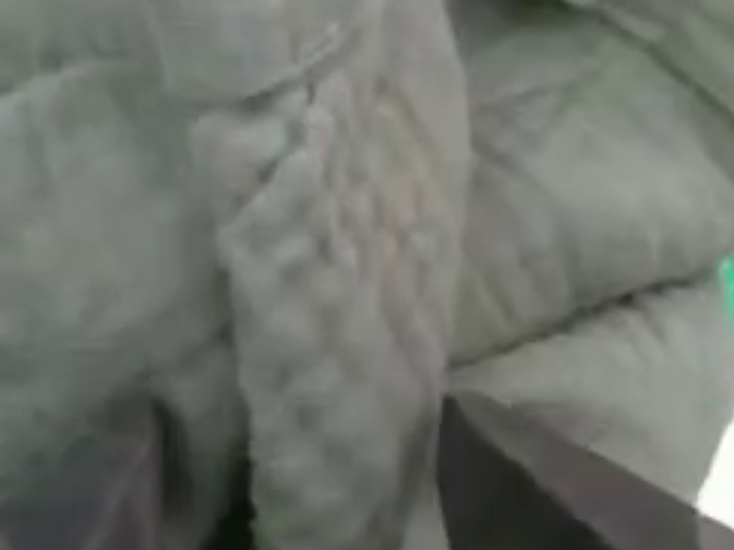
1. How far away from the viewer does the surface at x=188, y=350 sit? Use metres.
0.10
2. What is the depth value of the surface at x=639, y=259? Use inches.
5
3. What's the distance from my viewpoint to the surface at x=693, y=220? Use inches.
5
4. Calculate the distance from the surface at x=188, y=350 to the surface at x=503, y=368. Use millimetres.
36
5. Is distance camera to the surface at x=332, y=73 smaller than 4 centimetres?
No.
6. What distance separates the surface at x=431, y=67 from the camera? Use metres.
0.11
